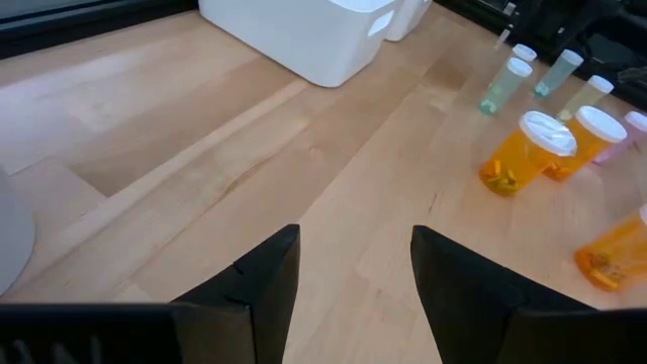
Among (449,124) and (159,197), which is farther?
(449,124)

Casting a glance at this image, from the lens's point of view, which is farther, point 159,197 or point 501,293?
point 159,197

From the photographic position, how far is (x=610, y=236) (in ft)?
0.810

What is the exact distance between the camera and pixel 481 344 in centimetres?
6.6

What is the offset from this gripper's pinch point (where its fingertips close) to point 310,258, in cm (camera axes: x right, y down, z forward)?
(-2.0, 2.5, 8.9)

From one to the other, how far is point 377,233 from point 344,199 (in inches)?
1.32

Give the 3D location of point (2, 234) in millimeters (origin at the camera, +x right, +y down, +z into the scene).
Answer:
(-134, 20, 135)

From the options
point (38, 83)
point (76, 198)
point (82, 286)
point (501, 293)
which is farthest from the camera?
point (38, 83)

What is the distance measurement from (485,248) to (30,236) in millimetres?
279

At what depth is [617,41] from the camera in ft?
2.645

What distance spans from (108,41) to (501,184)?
0.361m

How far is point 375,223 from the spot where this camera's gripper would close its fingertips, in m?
0.123

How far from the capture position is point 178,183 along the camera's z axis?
205mm

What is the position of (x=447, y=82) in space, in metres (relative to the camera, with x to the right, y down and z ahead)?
(0.152, -0.130, 0.411)

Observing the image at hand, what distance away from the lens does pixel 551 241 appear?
27.4 cm

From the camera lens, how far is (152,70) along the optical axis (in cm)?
26.7

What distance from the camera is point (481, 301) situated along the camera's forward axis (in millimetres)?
65

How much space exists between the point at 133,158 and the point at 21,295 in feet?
0.304

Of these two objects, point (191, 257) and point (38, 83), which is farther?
point (38, 83)

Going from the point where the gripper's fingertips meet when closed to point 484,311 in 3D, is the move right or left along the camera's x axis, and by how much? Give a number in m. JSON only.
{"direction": "right", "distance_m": 0.021}

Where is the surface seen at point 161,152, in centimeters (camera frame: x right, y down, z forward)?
(-11.0, -2.2, 21.7)

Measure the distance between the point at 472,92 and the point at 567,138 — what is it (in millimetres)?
177

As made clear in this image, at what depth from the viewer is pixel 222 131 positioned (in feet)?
0.803

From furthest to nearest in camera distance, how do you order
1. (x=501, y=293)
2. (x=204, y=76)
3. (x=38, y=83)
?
1. (x=204, y=76)
2. (x=38, y=83)
3. (x=501, y=293)

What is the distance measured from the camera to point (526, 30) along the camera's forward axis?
0.580m

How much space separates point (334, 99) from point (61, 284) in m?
0.245

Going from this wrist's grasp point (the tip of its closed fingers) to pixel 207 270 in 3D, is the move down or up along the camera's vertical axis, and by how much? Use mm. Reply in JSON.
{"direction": "down", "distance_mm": 27}
